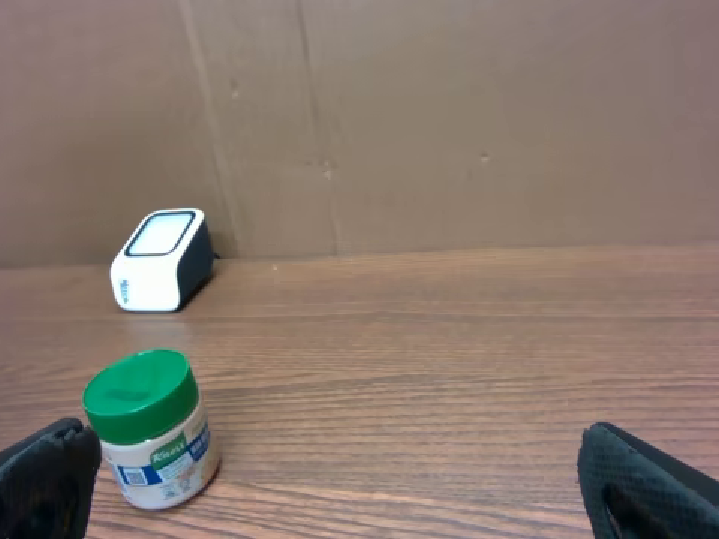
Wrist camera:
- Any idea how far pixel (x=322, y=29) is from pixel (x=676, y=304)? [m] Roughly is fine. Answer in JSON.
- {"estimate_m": 0.46}
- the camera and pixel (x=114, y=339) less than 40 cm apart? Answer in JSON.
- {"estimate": false}
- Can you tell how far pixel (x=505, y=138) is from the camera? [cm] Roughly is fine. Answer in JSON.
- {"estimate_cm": 56}
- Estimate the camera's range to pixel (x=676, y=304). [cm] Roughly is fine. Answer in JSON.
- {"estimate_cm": 46}
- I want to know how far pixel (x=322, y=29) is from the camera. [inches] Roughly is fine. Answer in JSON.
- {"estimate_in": 22}
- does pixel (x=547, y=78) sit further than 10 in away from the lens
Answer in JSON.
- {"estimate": true}
